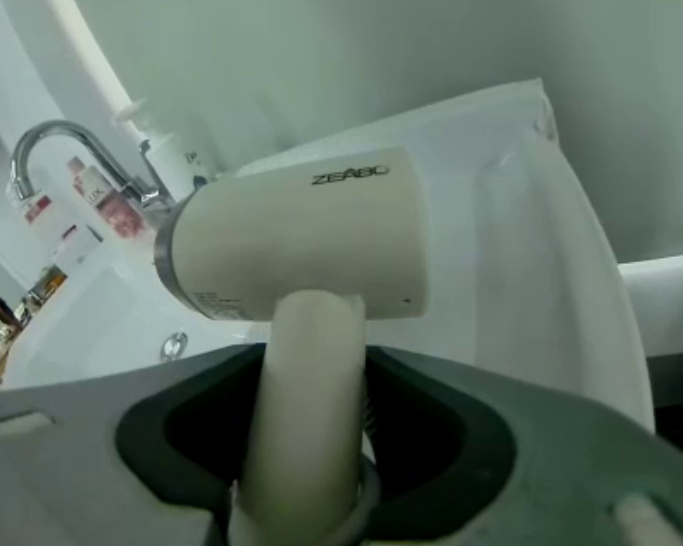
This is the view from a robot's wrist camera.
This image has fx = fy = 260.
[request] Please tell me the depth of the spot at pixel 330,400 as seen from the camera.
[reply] ~3.3 in.
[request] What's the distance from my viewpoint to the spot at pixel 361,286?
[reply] ~3.5 in.
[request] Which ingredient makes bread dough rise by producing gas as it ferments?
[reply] Yeast
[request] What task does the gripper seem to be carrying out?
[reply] Holding or moving a hair dryer
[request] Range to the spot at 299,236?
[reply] ~3.3 in.
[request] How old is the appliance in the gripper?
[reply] The photo can't show how old it is.
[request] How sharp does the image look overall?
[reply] It looks somewhat soft and lacks fine detail.
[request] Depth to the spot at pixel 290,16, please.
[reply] ~8.8 in.
